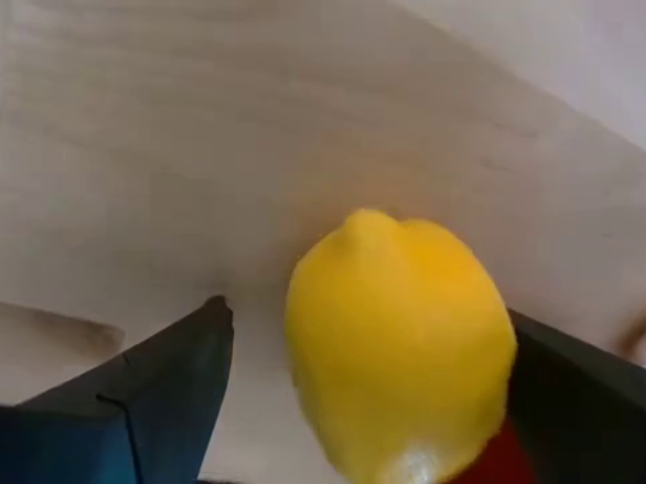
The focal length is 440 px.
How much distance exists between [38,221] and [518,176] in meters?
0.105

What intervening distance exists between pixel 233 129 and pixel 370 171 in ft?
0.097

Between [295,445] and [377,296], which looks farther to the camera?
[295,445]

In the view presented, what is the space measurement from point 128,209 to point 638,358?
0.512 feet

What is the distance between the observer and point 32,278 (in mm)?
99

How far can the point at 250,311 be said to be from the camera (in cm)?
11.3

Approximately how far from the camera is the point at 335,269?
83 mm

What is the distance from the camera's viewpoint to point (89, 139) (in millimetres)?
82

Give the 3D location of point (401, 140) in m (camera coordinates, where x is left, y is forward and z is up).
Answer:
(-0.016, 0.090, 0.021)

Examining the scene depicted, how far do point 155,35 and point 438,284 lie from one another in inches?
2.59

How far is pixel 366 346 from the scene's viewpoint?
7.7 centimetres

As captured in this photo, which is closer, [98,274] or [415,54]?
[415,54]

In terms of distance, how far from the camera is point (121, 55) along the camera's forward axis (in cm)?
7.4

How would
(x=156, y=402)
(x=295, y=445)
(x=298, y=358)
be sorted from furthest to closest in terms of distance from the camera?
(x=295, y=445)
(x=298, y=358)
(x=156, y=402)

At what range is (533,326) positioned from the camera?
0.092 m

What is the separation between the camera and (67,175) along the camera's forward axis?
86mm

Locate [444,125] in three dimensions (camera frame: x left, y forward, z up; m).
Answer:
(-0.025, 0.089, 0.024)
